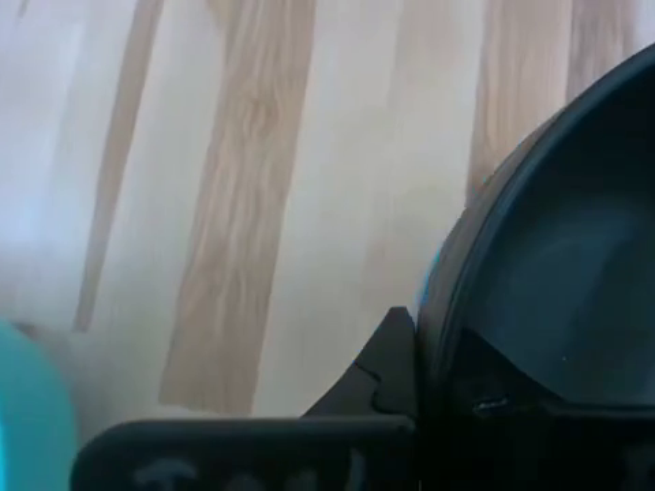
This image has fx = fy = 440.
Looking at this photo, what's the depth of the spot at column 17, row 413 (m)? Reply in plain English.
Around 0.157 meters.

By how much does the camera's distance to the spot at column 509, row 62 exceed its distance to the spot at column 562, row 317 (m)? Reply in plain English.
0.085 meters, approximately.

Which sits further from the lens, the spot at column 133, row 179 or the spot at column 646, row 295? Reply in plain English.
Farther: the spot at column 133, row 179

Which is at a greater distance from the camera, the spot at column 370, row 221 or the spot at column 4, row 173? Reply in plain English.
Looks like the spot at column 4, row 173.

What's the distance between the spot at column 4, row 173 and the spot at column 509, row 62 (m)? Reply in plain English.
0.274 meters or so.

